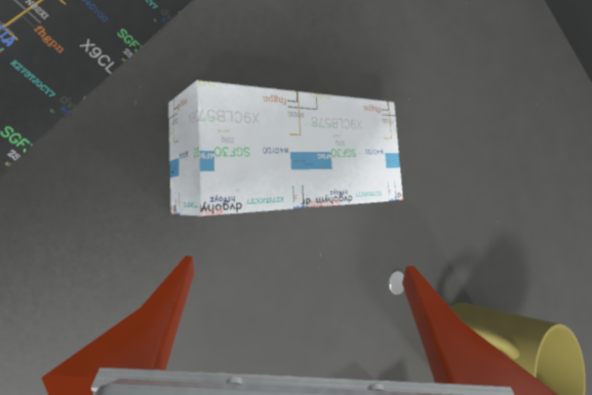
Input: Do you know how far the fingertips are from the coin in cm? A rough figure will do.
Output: 25
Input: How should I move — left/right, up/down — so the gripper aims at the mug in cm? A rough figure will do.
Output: right by 19, down by 18
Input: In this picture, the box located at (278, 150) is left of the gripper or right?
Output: left
